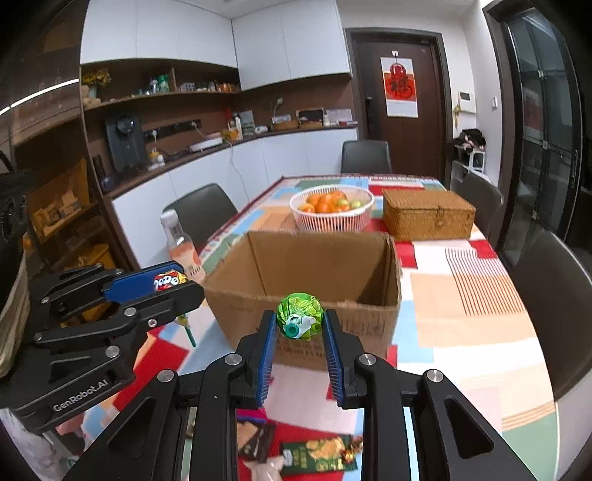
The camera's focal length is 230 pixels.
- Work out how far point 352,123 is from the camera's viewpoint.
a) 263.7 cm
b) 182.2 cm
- b
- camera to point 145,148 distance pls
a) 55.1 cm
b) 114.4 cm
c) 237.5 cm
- b
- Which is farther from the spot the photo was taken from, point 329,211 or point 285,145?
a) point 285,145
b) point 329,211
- a
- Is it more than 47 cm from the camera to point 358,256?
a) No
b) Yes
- a
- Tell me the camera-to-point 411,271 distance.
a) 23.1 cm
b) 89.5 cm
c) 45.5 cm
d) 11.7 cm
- c
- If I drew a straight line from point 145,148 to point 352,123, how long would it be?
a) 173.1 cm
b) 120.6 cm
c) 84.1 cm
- a
